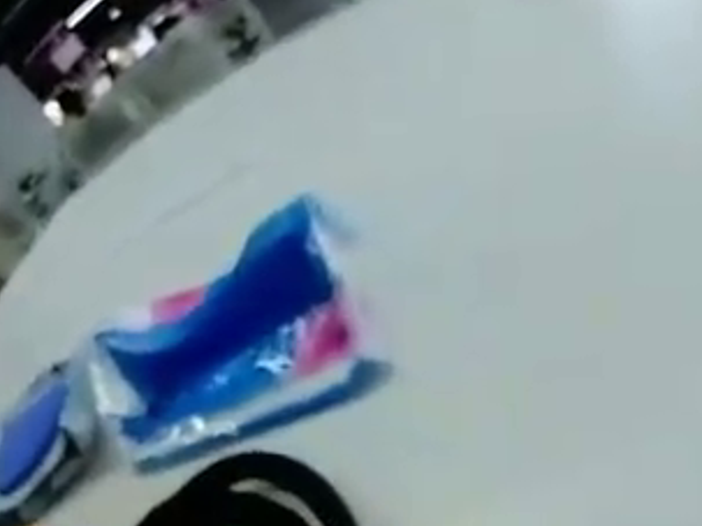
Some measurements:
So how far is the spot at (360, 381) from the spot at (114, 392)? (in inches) Approx. 4.8 inches
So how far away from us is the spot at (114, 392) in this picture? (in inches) Approx. 8.1 inches
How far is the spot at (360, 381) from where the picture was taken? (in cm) Approx. 16.5 centimeters
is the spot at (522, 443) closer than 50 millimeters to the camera No
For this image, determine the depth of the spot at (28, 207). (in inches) Approx. 129.0 inches
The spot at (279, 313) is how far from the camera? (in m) Approx. 0.197 meters
